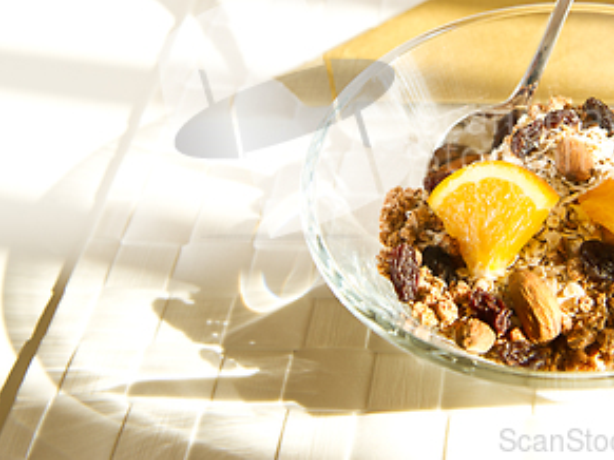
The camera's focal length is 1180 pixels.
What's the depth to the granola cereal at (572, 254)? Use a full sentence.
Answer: The image puts the granola cereal at (572, 254) at a depth of 0.350 m.
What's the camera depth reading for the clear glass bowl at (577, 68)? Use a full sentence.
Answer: The range from the camera to the clear glass bowl at (577, 68) is 0.417 m.
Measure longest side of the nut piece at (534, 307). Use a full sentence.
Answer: At its longest, the nut piece at (534, 307) measures roughly 0.021 m.
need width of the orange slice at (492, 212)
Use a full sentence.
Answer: The estimated width of the orange slice at (492, 212) is 0.034 m.
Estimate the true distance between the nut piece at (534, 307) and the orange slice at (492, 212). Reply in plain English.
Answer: Straight-line distance, the nut piece at (534, 307) to the orange slice at (492, 212): 0.032 m.
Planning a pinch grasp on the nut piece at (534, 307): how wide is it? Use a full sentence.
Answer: The real-world width of the nut piece at (534, 307) is close to 0.012 m.
